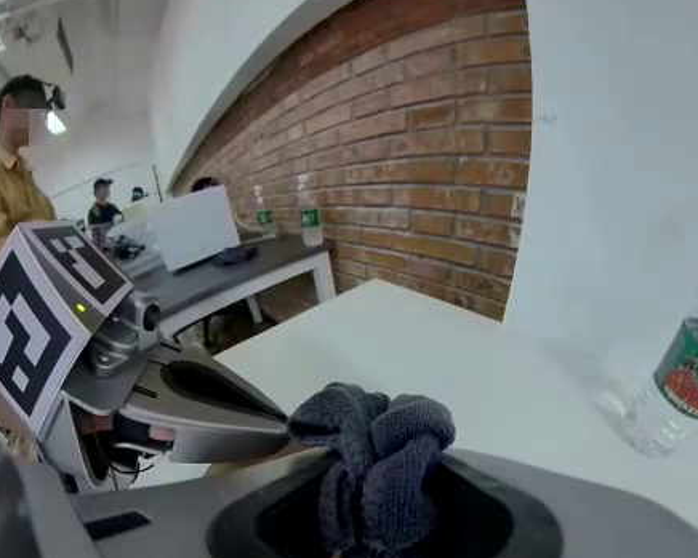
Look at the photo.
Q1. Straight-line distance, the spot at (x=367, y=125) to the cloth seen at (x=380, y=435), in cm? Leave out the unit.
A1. 66.1

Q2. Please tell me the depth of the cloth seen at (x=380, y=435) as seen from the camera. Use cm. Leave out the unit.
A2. 7.4

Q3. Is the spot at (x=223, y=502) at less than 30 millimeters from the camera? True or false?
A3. False.

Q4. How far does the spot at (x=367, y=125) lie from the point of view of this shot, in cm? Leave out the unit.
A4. 56.9

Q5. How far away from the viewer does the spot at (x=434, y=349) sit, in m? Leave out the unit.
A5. 0.261

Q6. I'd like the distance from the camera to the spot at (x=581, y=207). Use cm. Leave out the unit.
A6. 18.3

